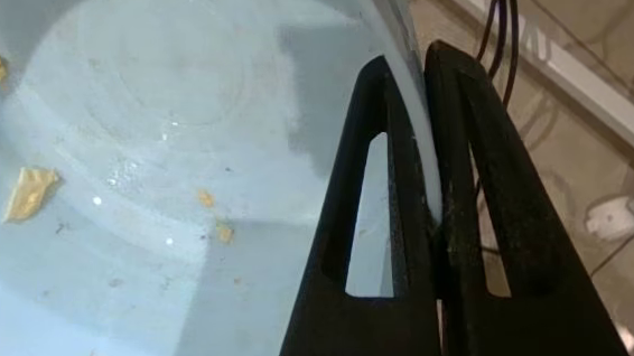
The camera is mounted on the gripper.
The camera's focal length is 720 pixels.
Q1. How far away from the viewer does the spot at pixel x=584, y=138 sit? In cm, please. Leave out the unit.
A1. 74.0

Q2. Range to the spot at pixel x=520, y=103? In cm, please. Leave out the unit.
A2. 77.2

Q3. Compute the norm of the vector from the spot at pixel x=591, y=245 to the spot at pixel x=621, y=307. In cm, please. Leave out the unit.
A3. 6.3

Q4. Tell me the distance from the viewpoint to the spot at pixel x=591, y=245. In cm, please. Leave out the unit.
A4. 70.6

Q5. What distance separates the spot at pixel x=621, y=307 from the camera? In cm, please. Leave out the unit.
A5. 68.5

